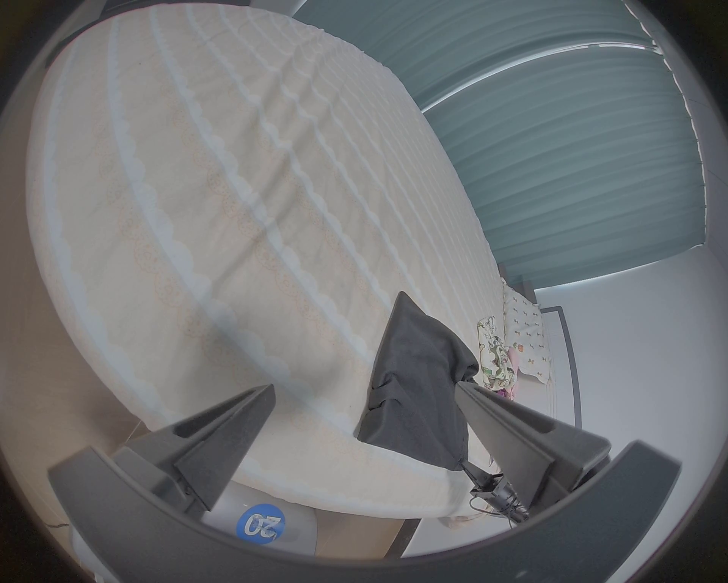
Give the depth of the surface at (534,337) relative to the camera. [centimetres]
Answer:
103.5 cm
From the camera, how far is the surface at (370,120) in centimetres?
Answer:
35.3 cm
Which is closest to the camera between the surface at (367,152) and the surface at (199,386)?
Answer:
the surface at (199,386)
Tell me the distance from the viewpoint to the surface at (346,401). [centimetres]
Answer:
18.1 cm
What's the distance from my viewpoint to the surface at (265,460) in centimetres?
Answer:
11.4 cm
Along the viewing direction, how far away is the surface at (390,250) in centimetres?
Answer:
29.3 cm
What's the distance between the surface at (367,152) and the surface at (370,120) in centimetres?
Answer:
13.8 cm
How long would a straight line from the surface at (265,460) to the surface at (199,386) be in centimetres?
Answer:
7.7 cm
